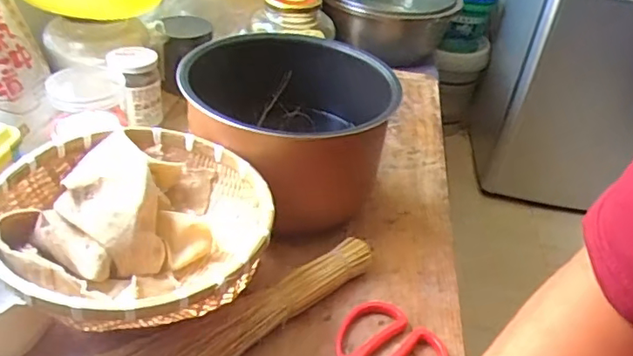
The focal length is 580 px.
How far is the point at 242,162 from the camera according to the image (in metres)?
0.543

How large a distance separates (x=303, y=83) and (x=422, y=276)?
10.99 inches

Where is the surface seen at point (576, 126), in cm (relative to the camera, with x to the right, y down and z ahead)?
(84.2, -16.8, 186.8)

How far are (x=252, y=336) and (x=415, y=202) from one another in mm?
299

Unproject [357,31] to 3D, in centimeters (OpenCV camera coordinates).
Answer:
(7.0, -25.4, 100.4)

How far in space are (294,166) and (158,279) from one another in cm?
16.4

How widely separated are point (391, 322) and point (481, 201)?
1.754 meters

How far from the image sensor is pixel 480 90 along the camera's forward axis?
2359mm

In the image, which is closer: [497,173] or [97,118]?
[97,118]

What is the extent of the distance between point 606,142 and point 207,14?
1503 mm

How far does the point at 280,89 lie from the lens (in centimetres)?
72.7

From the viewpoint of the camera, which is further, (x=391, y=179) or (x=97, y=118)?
(x=391, y=179)

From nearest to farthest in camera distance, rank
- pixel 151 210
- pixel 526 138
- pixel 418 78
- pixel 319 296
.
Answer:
pixel 151 210 → pixel 319 296 → pixel 418 78 → pixel 526 138

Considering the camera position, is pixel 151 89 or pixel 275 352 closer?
pixel 275 352

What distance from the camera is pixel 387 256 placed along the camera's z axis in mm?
622

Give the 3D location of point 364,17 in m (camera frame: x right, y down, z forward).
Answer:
(0.082, -0.277, 0.995)

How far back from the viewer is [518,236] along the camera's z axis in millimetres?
2147

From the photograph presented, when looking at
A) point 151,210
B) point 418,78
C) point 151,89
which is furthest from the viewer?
point 418,78

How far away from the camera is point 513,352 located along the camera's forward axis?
29.9 centimetres

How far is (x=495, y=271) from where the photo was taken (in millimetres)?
2114

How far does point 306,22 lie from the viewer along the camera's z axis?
2.749 feet

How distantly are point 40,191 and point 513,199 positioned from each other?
1.858m

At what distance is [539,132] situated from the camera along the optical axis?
1889mm
